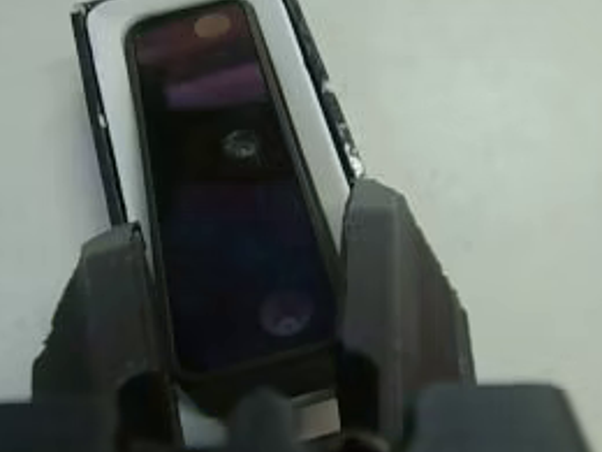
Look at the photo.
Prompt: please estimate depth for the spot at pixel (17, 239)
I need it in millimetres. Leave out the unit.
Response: 148

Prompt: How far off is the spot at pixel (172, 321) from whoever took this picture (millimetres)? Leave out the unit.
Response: 114

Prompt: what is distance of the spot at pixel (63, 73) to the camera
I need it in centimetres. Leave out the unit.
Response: 16.5

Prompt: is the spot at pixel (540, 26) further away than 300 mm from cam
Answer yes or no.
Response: No.

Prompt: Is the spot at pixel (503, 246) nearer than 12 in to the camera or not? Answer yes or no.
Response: Yes.

